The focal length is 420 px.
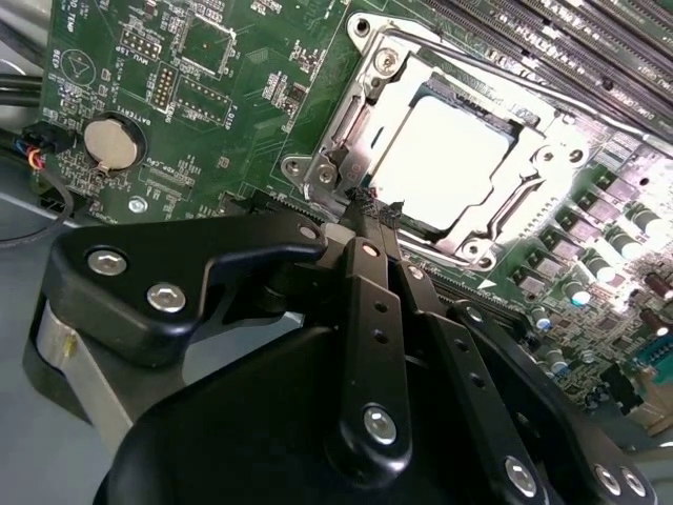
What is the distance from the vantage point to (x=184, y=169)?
0.553 feet

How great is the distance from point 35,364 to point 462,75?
5.73 inches

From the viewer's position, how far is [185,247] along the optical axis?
0.086m

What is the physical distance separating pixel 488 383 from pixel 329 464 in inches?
1.55

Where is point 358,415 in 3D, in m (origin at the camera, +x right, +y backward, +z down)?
(0.003, -0.062, 0.025)

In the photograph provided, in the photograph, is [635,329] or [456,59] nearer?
[456,59]

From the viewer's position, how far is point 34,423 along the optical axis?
0.169 m

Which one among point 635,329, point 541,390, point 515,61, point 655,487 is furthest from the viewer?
point 635,329

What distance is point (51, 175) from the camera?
0.153 metres

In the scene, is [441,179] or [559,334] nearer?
[441,179]

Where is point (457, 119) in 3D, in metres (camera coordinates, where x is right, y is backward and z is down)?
(0.043, -0.146, -0.046)

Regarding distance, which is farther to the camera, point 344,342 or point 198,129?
point 198,129

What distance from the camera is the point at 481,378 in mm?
84

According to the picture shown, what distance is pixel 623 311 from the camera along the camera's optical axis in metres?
0.197

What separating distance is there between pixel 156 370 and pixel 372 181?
11.0 centimetres

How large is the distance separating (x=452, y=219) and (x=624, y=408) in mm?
134

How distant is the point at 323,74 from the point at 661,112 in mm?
122

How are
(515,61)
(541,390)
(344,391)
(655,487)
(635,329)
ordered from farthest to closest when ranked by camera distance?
(635,329)
(655,487)
(515,61)
(541,390)
(344,391)

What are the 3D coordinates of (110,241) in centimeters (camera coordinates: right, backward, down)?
(-4.2, -7.8, -0.2)

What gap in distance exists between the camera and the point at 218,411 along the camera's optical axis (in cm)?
6.1

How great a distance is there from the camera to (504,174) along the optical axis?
0.157 metres

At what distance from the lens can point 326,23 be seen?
0.456 feet

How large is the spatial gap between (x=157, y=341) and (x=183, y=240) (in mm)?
26
